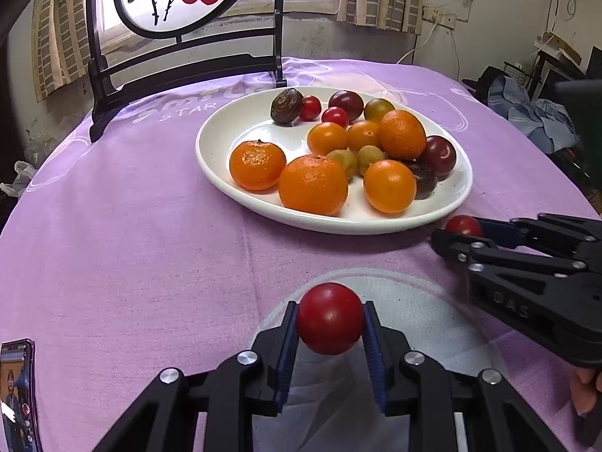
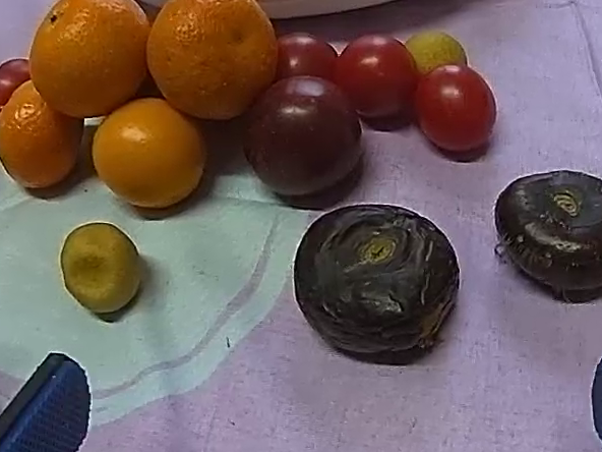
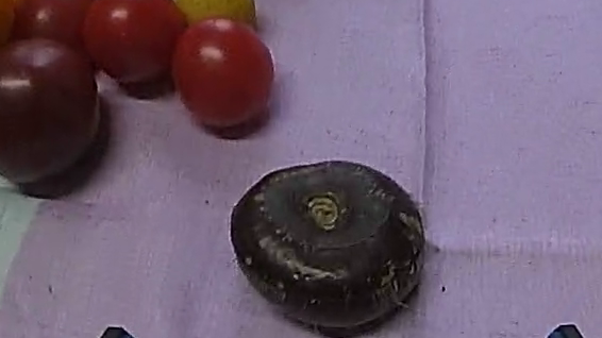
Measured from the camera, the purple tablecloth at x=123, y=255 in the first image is 14.9 cm away.
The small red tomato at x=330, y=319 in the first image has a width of 2.9 cm.
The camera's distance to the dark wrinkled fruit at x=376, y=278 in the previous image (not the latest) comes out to 15.8 cm.
